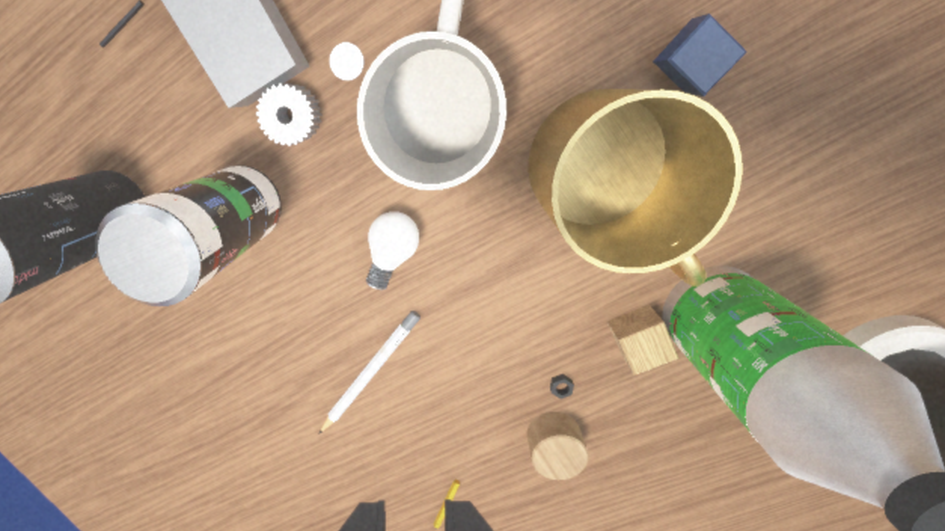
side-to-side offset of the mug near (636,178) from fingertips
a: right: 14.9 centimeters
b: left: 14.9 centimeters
a
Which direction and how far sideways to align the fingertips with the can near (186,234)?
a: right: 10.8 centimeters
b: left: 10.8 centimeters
b
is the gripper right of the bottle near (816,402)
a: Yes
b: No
b
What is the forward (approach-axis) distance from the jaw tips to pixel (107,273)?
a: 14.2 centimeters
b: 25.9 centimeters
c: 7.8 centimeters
a
